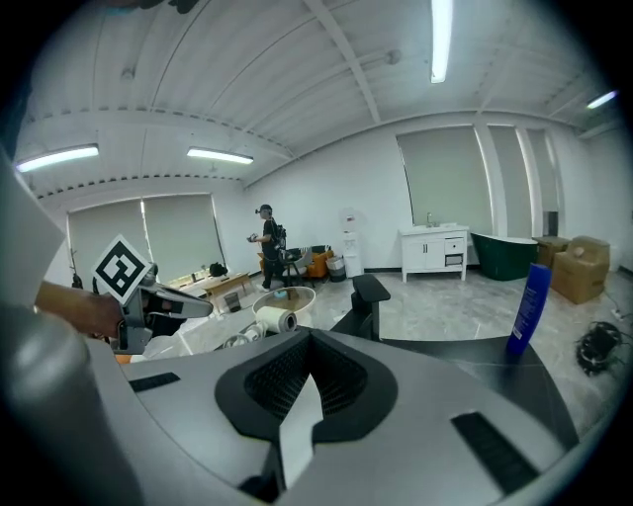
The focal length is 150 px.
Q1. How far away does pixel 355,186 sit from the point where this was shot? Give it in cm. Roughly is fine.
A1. Pixel 355,186 sits about 246 cm away.

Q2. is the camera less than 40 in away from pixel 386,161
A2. Nope

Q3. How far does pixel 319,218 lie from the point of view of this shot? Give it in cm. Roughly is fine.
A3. The camera is 295 cm from pixel 319,218.

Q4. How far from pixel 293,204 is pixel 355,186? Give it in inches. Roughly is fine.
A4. The distance is about 54 in.

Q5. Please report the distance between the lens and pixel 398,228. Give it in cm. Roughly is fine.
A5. It's 230 cm away.

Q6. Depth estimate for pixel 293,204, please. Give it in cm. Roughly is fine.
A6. 315 cm, roughly.

